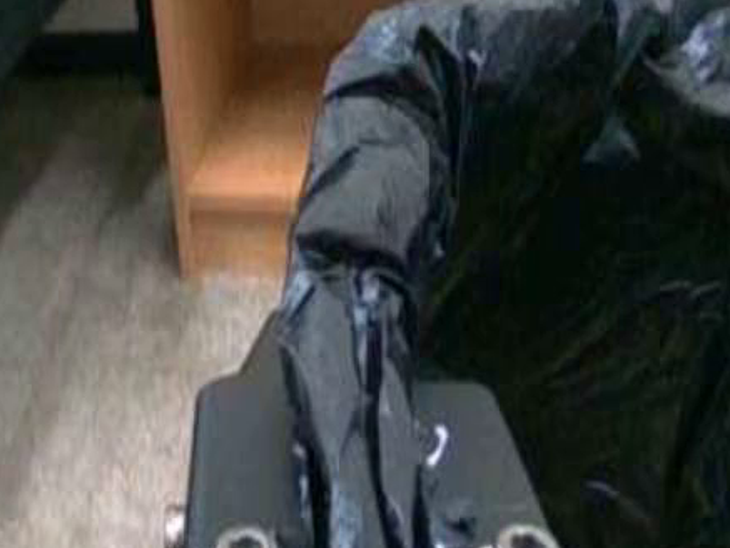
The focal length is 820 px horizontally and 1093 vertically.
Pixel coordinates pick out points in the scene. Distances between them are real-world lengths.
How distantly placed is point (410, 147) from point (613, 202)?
2.68 inches

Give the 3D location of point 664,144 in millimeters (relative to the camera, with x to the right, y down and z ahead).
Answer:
(63, -20, 188)

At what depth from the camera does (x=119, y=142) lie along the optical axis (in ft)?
3.22

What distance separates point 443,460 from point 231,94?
2.678 feet

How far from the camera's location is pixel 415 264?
0.443ft

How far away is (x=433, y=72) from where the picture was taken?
0.15 m

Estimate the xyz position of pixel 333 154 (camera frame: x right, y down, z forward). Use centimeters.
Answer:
(-0.6, -1.5, 13.8)

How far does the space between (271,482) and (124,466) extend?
53.6 centimetres

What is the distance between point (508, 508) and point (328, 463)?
0.02 metres

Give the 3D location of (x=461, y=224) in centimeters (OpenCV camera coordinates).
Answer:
(1.9, -0.7, 17.1)

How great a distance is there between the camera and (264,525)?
0.10 metres

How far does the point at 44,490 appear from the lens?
58.4 cm

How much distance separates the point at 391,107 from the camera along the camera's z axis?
147 millimetres

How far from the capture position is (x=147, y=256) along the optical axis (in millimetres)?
807

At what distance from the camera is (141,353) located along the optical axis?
701mm

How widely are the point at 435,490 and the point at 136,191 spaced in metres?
0.84

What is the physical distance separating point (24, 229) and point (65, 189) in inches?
2.84

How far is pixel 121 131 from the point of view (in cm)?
100.4
